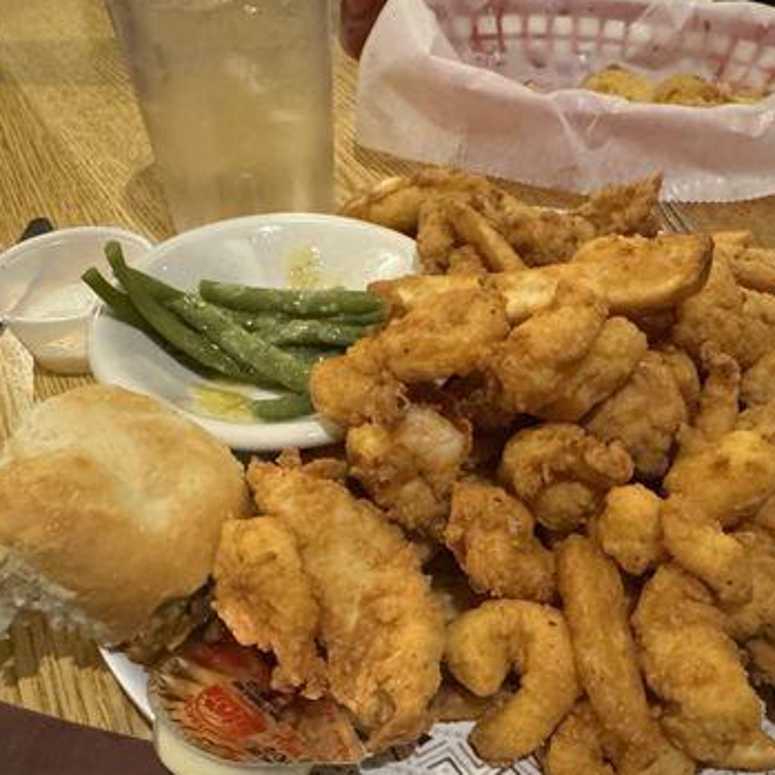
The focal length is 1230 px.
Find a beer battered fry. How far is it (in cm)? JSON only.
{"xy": [616, 676], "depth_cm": 32.8}
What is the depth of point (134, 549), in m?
0.321
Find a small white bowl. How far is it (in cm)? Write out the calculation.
Location: (254, 269)
Opposite edges: (116, 385), (378, 225)
Apparent size = √((378 − 116)² + (385 − 225)²) = 307 px
True size ≈ 11.3 cm
Distance from the camera = focal length × true size ÷ apparent size = 1230 × 11.3 ÷ 307 = 45.3 cm
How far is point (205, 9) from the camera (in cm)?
46.1
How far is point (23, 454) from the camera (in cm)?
32.5
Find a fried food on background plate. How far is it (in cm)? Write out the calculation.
Location: (360, 598)
Opposite edges: (294, 456), (420, 733)
Apparent size = √((420 − 294)² + (733 − 456)²) = 304 px
True size ≈ 8.2 cm
Distance from the camera = focal length × true size ÷ apparent size = 1230 × 8.2 ÷ 304 = 33.2 cm
